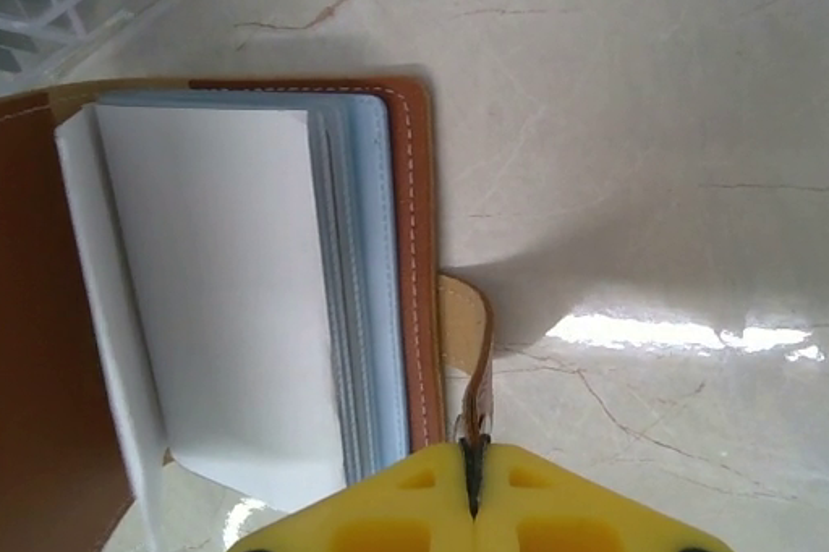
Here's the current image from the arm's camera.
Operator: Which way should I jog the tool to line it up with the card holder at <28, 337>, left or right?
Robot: Left
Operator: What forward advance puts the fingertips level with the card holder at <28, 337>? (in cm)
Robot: 2.9 cm
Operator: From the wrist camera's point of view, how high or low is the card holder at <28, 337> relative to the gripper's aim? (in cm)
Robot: Up: 0.5 cm
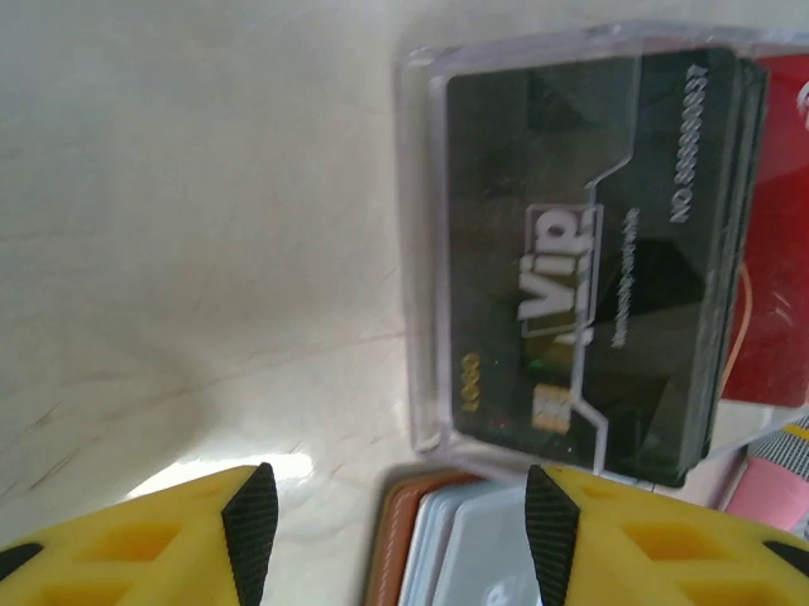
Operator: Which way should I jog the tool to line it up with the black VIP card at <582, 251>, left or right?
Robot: Right
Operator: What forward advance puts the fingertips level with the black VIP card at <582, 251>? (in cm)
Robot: 3.5 cm
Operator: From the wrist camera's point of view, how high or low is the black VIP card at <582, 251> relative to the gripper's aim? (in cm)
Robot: Up: 3.5 cm
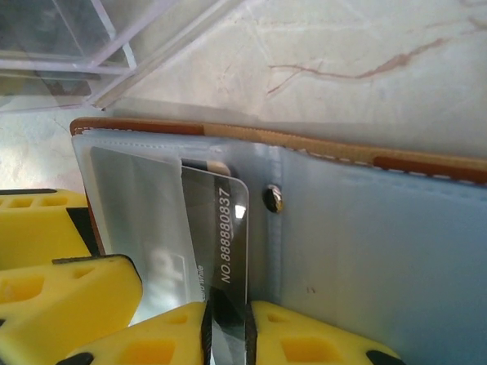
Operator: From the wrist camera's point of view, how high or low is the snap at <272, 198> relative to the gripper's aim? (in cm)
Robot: Up: 4.1 cm
